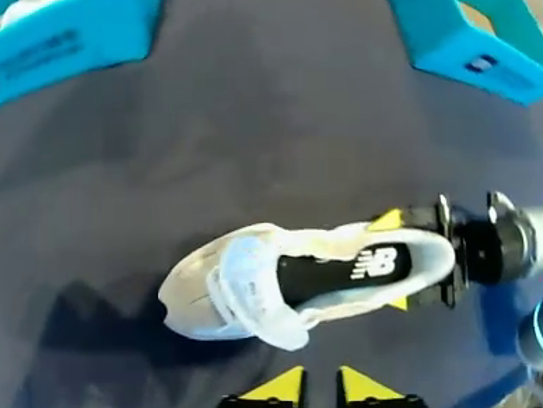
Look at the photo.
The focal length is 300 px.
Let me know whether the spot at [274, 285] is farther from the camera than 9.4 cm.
yes
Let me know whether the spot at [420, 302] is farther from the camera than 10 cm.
yes
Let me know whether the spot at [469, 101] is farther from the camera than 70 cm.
no
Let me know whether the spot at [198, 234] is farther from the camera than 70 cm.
no
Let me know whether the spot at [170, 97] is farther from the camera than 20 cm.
yes
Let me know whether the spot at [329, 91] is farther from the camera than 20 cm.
yes
